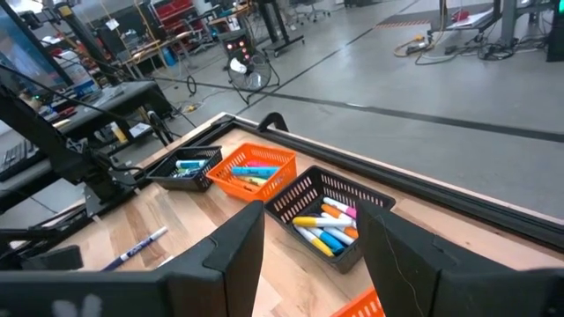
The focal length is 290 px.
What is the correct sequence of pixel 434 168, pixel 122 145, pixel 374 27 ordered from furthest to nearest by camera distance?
pixel 374 27 → pixel 122 145 → pixel 434 168

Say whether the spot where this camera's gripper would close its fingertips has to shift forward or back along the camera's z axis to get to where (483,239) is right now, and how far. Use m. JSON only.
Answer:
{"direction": "forward", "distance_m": 0.212}

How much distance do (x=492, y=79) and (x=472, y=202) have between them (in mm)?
2313

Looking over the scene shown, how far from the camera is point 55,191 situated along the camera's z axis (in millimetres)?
959

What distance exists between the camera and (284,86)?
3.512 m

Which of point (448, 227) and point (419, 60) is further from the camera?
point (419, 60)

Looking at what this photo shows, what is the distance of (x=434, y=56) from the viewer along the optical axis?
9.149 feet

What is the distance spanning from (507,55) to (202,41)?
4.683 m

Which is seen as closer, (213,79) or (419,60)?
(419,60)

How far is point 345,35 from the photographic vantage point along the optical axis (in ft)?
14.189

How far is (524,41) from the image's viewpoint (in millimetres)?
2341

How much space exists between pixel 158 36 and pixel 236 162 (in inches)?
199.19

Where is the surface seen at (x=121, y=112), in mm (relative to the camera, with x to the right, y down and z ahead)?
(-619, -183, 1086)

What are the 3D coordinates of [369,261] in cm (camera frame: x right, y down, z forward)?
(2.8, 3.3, 9.3)

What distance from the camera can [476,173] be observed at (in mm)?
1483

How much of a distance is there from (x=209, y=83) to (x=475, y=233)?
4.554 metres

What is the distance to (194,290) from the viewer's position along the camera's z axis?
4.4 centimetres

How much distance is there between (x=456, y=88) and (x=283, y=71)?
2.280 meters

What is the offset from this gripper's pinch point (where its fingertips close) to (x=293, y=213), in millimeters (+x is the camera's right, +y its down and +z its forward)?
(5, 64, 334)

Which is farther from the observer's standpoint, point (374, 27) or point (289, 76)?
point (374, 27)

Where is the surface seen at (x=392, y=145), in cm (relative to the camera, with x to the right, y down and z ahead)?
(72.9, -9.5, 189.6)

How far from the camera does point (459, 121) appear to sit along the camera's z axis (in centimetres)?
186.8

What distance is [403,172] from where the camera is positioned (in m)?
0.434

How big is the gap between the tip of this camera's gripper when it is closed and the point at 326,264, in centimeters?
28.6

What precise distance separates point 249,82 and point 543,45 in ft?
9.067

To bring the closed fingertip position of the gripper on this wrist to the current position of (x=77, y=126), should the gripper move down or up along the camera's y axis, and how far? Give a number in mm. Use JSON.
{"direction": "up", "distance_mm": 137}

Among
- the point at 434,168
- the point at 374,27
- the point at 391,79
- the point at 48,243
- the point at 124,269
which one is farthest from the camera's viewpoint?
the point at 374,27
